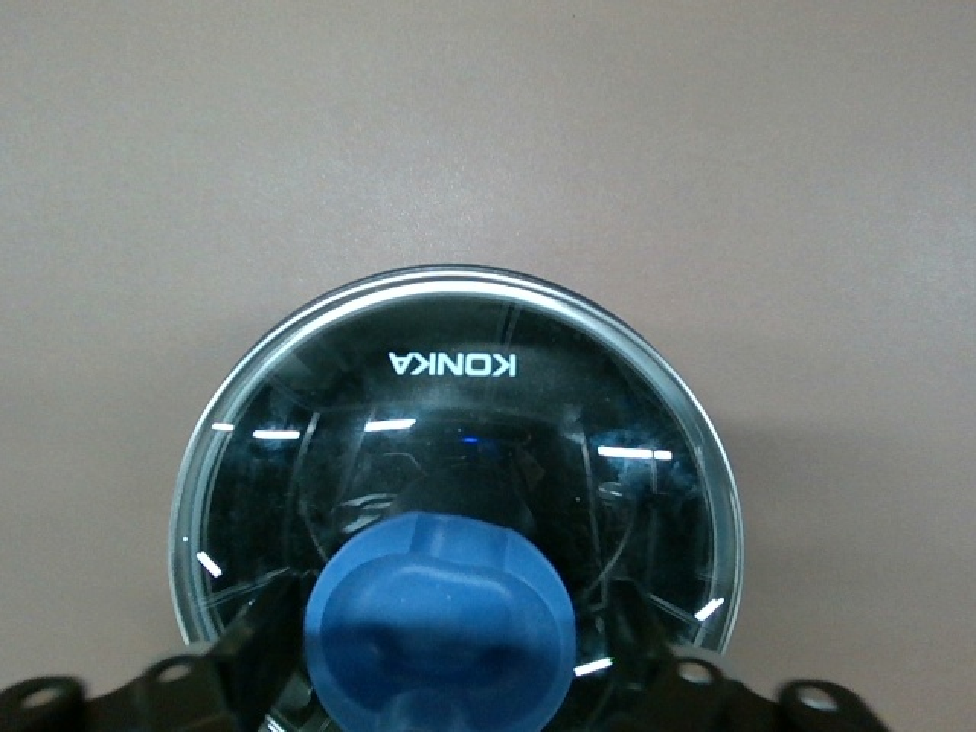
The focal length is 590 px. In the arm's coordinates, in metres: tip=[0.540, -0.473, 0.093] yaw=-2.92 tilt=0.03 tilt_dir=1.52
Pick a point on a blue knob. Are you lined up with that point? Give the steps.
Blue knob: pixel (439, 609)
Spot straight below the gripper: (455, 596)
Offset right in the image ≈ -0.001 m
Offset up in the image ≈ 0.014 m (measured in the arm's xy plane; from this camera angle, the point appears below the landing spot)
Image right, in the arm's axes = (cos(yaw), sin(yaw)) = (cos(-2.92), sin(-2.92)) = (-0.976, -0.220)
Image up, in the arm's axes = (-sin(yaw), cos(yaw)) = (0.220, -0.976)
Move = offset right * image right + offset up * image up = -0.001 * (-0.976, -0.220) + 0.014 * (0.220, -0.976) = (0.004, -0.013) m
Target = tip + move = (0.540, -0.473) + (0.004, -0.013) = (0.544, -0.486) m
Length of the move = sqrt(0.004^2 + (-0.013)^2) = 0.014 m
Lined up (within 0.02 m)? 0.014 < 0.02, so yes
